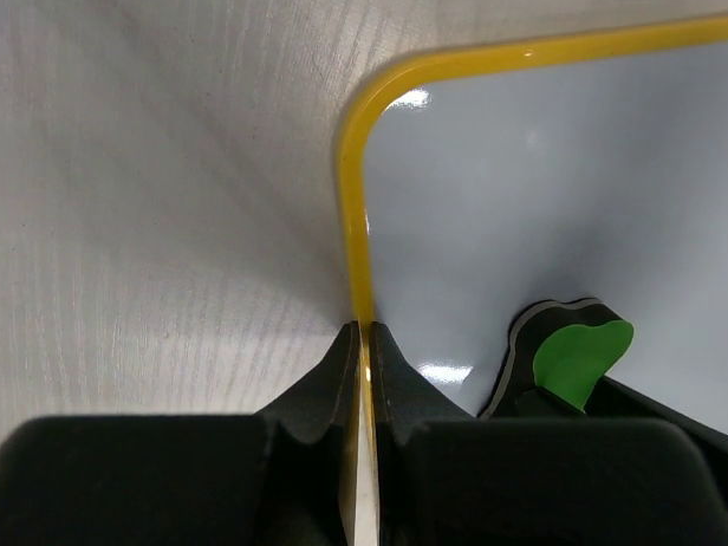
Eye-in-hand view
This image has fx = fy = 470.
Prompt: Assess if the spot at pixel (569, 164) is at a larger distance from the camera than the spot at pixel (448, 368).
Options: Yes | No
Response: No

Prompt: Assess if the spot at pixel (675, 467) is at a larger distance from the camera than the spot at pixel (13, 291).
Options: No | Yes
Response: No

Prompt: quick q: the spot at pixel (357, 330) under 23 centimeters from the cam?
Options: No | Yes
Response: Yes

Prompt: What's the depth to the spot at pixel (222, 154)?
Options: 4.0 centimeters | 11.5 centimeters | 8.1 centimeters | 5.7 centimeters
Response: 11.5 centimeters

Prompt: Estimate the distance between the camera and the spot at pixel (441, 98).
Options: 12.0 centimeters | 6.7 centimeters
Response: 12.0 centimeters

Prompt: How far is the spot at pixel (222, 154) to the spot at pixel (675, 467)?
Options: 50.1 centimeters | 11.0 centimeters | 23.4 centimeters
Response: 11.0 centimeters

